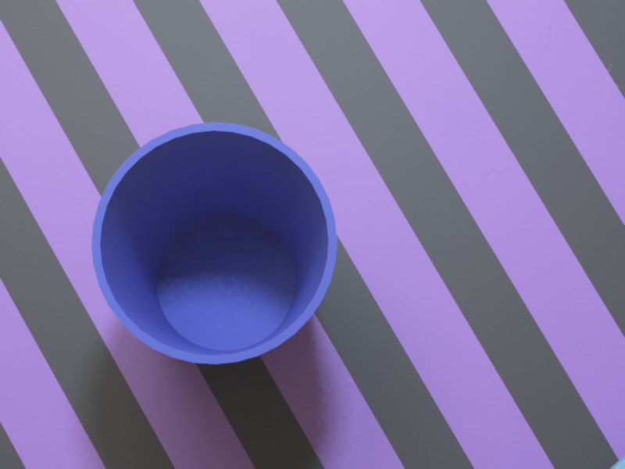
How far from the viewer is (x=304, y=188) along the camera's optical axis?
75.9 cm

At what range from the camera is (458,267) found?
0.831 meters

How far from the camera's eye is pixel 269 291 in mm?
826

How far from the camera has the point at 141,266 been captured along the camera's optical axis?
31.57 inches

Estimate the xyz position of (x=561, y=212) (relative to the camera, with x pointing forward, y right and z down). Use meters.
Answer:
(0.835, 0.098, -0.009)

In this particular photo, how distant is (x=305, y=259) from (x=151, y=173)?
7.1 centimetres

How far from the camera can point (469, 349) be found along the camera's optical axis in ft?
2.708

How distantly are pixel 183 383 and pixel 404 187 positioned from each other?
0.116 m

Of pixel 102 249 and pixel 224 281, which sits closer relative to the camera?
pixel 102 249

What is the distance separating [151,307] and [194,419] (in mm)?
50

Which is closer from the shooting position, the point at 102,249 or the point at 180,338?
the point at 102,249

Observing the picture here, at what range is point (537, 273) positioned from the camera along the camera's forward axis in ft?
2.725

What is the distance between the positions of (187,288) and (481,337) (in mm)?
116

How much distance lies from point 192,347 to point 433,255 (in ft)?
0.351

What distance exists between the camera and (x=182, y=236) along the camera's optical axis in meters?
0.830

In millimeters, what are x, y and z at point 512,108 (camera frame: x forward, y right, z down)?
(843, 80, -50)

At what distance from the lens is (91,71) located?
0.847m

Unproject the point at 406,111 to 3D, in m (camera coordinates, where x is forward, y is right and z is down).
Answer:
(0.843, 0.037, -0.049)

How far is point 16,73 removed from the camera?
0.847 meters

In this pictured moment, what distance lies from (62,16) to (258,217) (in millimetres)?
116
